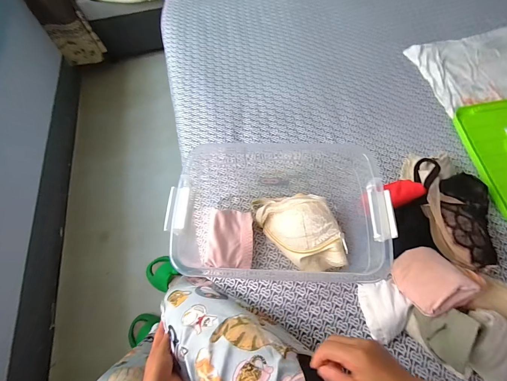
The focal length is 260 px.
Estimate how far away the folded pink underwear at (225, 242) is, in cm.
55.6
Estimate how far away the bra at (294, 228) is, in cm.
53.9
